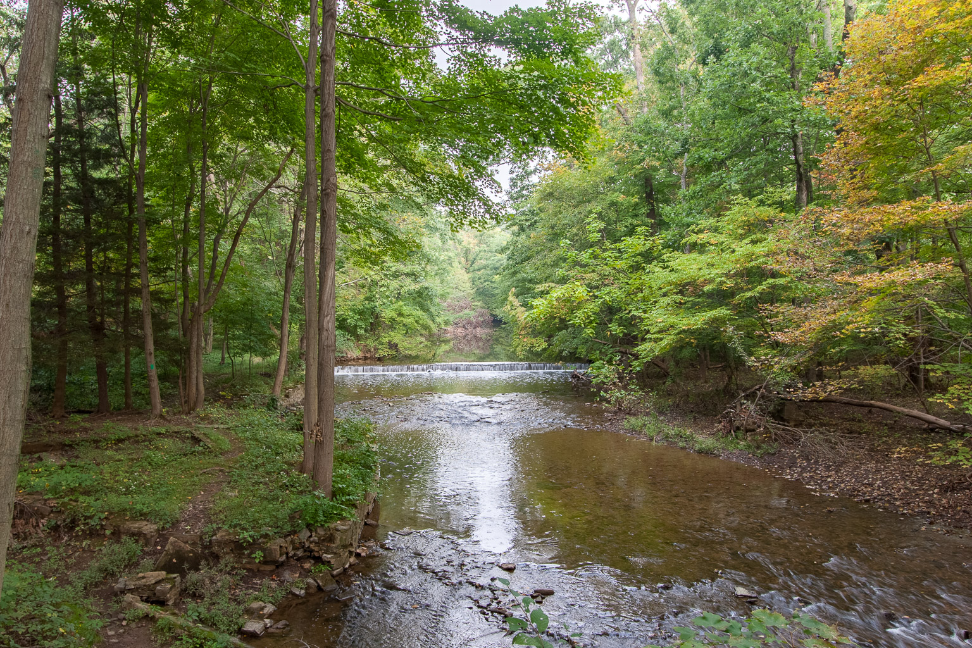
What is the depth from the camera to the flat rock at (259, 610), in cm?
426.2
